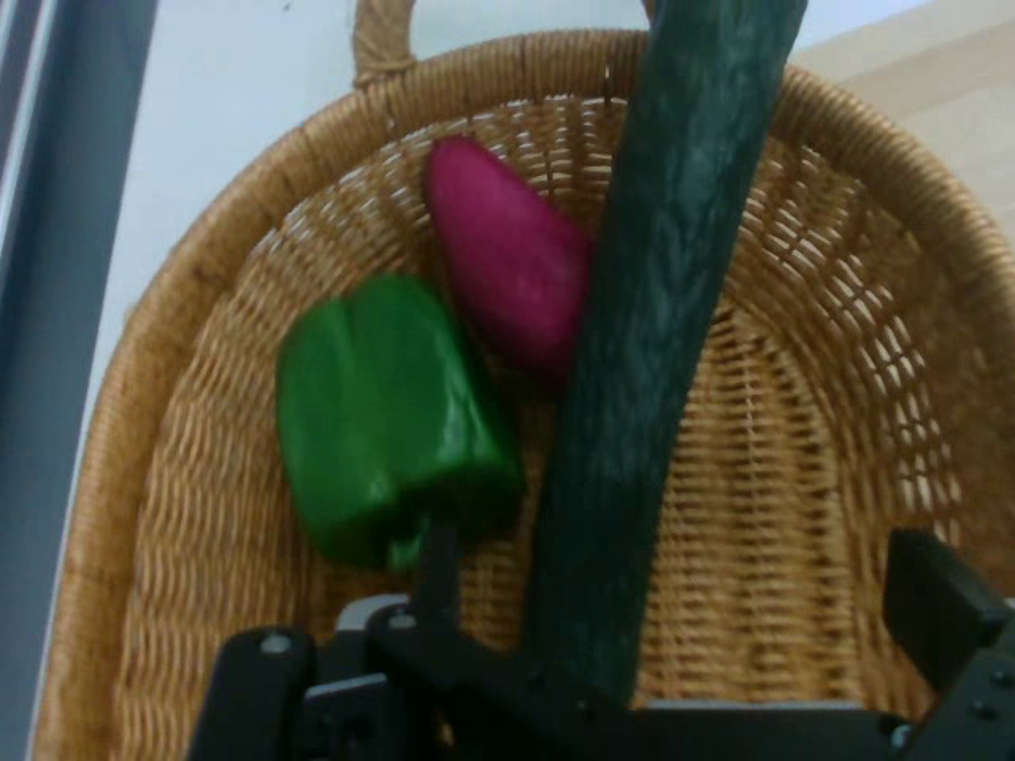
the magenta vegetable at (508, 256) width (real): 0.042m.
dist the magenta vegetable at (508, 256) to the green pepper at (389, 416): 0.061m.
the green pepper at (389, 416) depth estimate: 0.271m.
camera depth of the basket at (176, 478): 0.291m.
